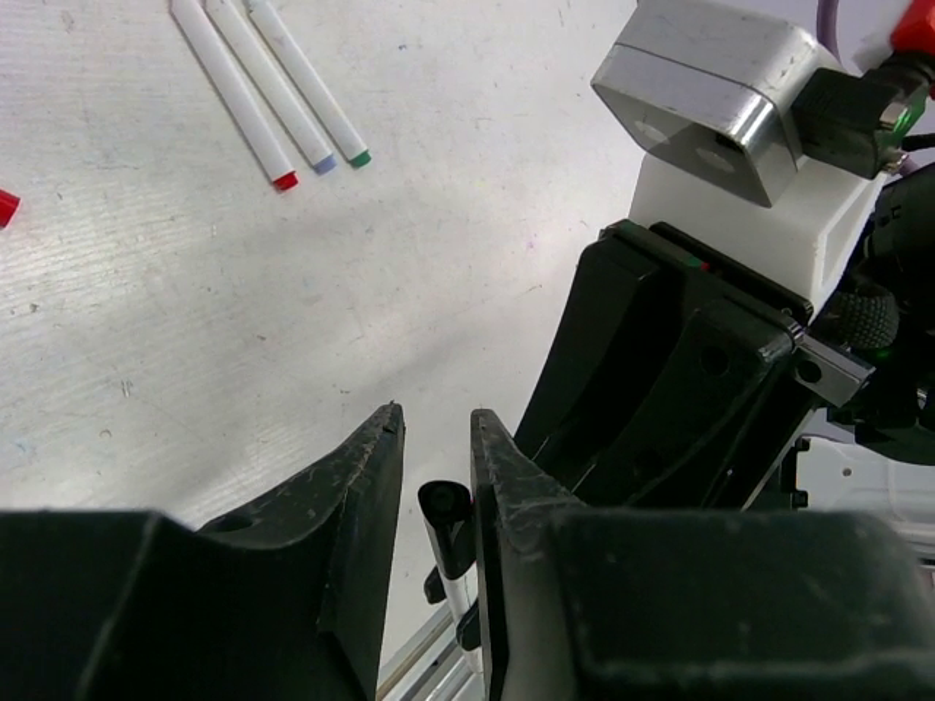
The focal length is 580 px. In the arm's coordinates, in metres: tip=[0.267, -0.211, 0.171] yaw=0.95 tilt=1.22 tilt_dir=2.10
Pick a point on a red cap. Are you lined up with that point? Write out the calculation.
Red cap: at (289, 178)
Going straight down, the gripper lands at: (181, 428)
Error right in the image ≈ 0.039 m
Error up in the image ≈ 0.128 m
Image right, in the arm's axes = (cos(yaw), sin(yaw)) = (cos(0.95), sin(0.95)) = (0.582, 0.813)
Image up, in the arm's axes = (-sin(yaw), cos(yaw)) = (-0.813, 0.582)
Move = error right × image right + error up × image up = 0.039 × (0.582, 0.813) + 0.128 × (-0.813, 0.582) = (-0.081, 0.106) m
Goal = tip + move = (0.267, -0.211) + (-0.081, 0.106) = (0.186, -0.105) m
Distance to move = √((-0.081)² + 0.106²) = 0.133 m
Lined up (within 0.02 m)? 0.133 ≥ 0.02, so no
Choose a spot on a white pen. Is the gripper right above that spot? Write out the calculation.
White pen: at (215, 64)
Going straight down, the gripper lands at: (181, 428)
Error right in the image ≈ -0.002 m
Error up in the image ≈ 0.172 m
Image right, in the arm's axes = (cos(yaw), sin(yaw)) = (cos(0.95), sin(0.95)) = (0.582, 0.813)
Image up, in the arm's axes = (-sin(yaw), cos(yaw)) = (-0.813, 0.582)
Move = error right × image right + error up × image up = -0.002 × (0.582, 0.813) + 0.172 × (-0.813, 0.582) = (-0.141, 0.098) m
Goal = tip + move = (0.267, -0.211) + (-0.141, 0.098) = (0.126, -0.113) m
Distance to move = √((-0.141)² + 0.098²) = 0.172 m
Lined up (within 0.02 m)? 0.172 ≥ 0.02, so no
